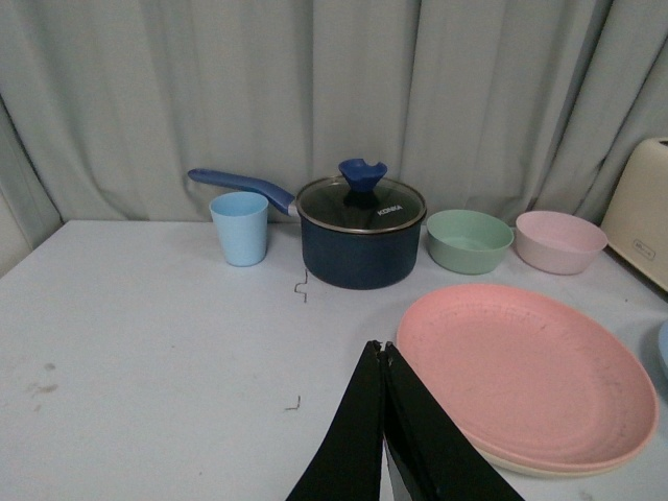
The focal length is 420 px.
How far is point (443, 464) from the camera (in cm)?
6.3
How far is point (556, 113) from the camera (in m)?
0.55
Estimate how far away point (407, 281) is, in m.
0.55
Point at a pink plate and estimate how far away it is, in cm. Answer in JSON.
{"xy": [544, 390], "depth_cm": 38.8}
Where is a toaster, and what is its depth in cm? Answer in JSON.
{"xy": [634, 224], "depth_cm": 56.9}
